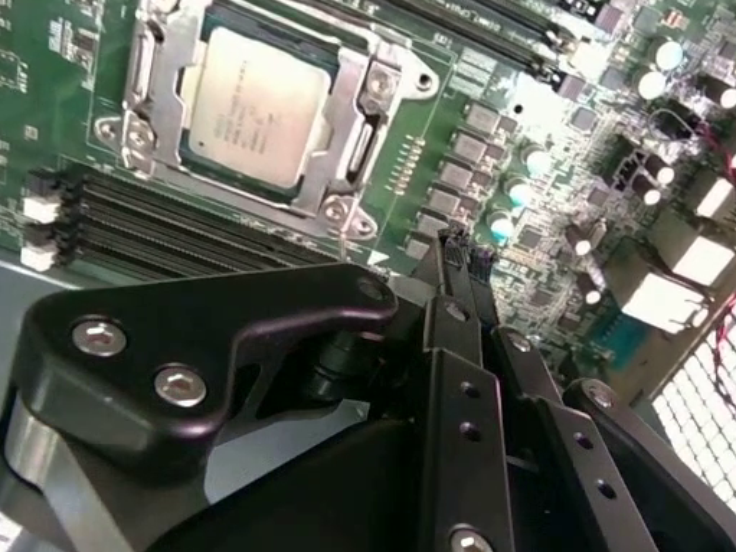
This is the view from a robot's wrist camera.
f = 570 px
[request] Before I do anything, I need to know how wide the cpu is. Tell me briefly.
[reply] The real width of the cpu is roughly 3.8 centimetres.
